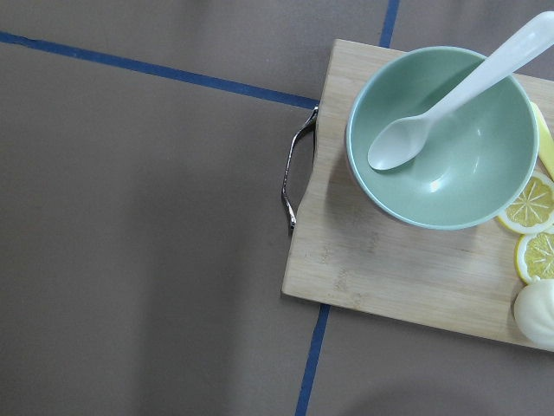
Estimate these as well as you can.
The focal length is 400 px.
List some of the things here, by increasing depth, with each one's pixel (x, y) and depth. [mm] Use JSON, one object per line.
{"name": "light green bowl", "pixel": [479, 158], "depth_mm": 327}
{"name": "white plastic spoon", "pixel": [402, 139], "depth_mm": 328}
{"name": "white garlic bulb", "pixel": [533, 310], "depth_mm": 338}
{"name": "lemon slice", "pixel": [534, 257], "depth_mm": 358}
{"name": "lemon slice", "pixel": [532, 211], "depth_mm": 359}
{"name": "wooden cutting board", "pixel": [345, 251], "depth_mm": 361}

